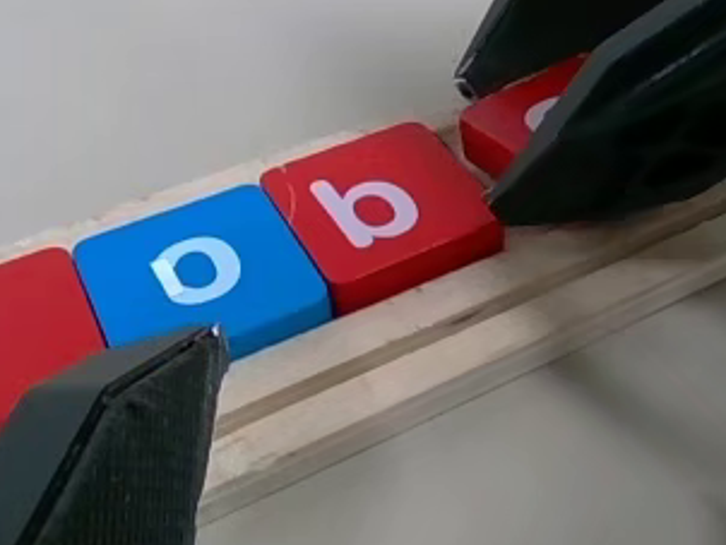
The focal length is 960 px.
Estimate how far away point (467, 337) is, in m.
0.137
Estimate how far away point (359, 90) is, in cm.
18.9
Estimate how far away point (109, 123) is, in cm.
18.1
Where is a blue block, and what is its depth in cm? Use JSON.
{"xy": [222, 262], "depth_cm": 14.0}
